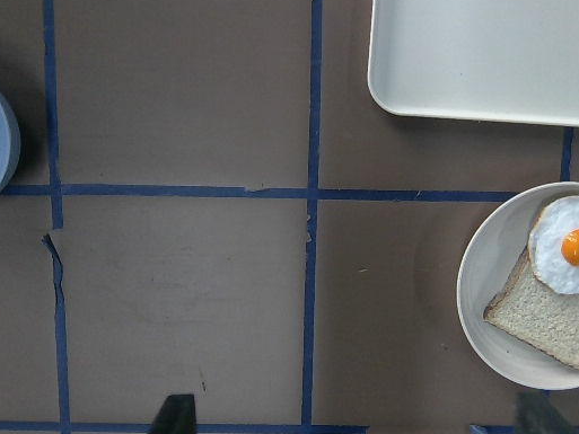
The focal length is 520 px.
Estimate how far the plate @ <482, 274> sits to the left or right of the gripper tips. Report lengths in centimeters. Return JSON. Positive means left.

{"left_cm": -15}

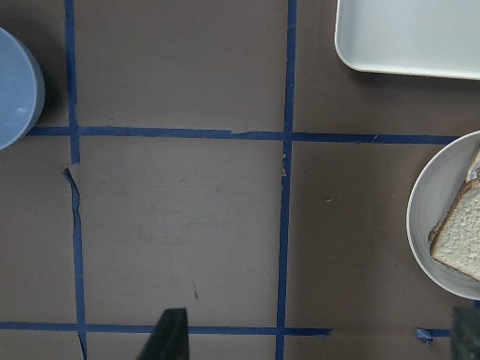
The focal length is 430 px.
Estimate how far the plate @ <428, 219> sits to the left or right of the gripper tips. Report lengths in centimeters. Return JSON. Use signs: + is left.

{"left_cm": -16}

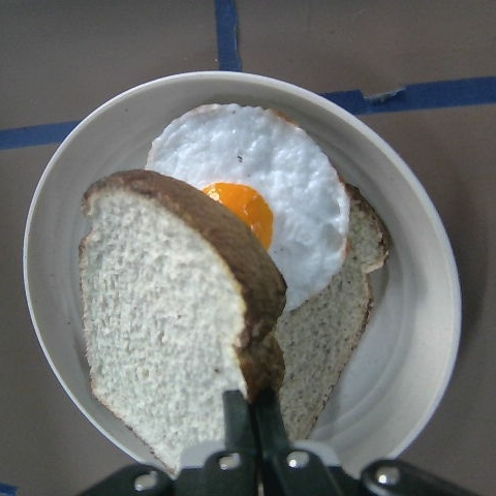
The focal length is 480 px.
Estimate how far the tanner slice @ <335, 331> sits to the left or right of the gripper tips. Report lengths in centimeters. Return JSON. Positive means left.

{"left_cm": -4}

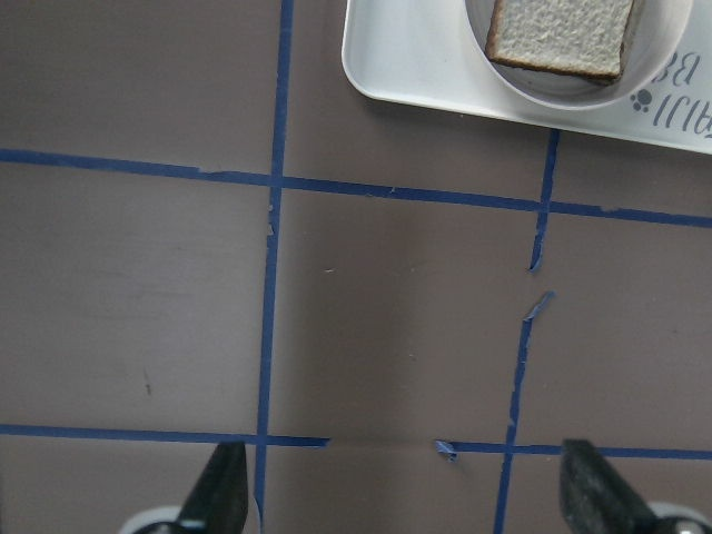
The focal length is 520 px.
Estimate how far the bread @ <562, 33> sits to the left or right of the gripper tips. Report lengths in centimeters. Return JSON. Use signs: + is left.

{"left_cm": -15}

